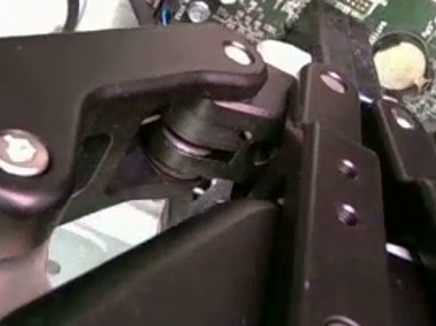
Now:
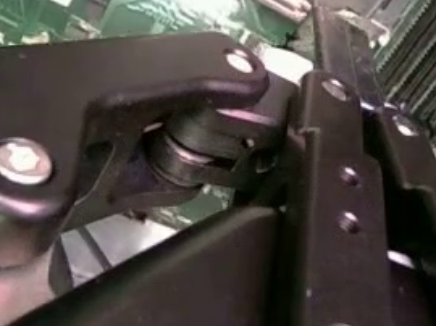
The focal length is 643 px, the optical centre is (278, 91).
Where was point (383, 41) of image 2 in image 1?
out of view
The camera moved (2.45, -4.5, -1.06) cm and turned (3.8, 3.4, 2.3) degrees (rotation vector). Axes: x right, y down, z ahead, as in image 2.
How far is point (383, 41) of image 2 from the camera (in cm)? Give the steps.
Match in image 1: out of view, so can't triangulate
Depth by eye ≈ 21.0 cm
